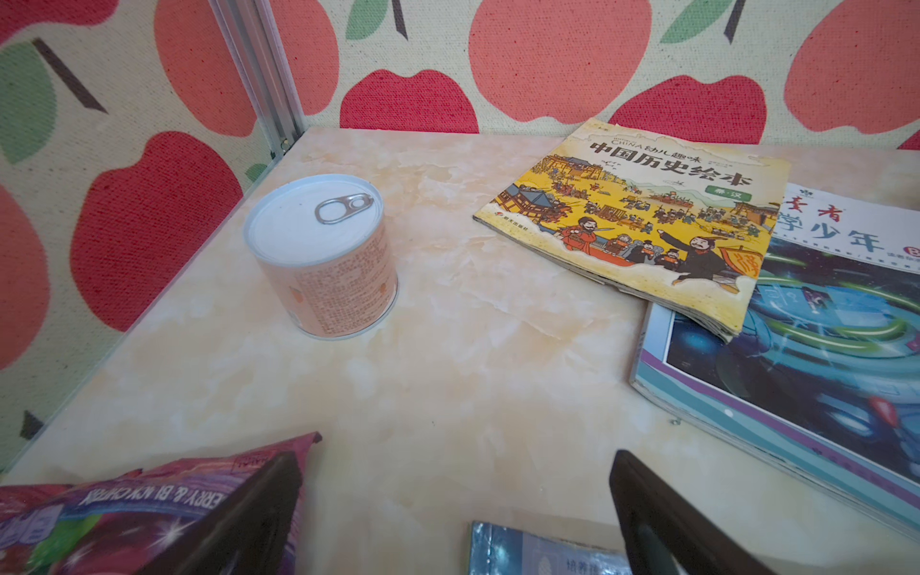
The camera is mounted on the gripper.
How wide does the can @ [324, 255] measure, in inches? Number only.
2.5
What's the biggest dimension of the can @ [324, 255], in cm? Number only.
9.4
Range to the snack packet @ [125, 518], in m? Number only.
0.116
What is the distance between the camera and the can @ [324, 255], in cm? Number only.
15.8
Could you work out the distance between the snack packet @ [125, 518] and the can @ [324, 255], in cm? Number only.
11.6
